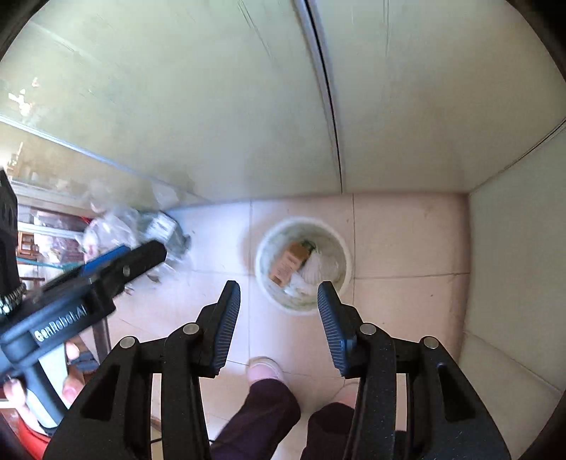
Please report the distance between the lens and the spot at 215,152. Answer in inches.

about 11.0 inches

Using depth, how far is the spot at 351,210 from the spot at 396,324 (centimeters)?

about 32.7 centimeters

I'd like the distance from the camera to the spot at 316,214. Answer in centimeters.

about 56.6 centimeters

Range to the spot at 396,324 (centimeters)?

about 47.8 centimeters

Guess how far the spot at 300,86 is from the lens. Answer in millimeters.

about 153 millimeters

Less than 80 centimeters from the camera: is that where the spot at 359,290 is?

yes

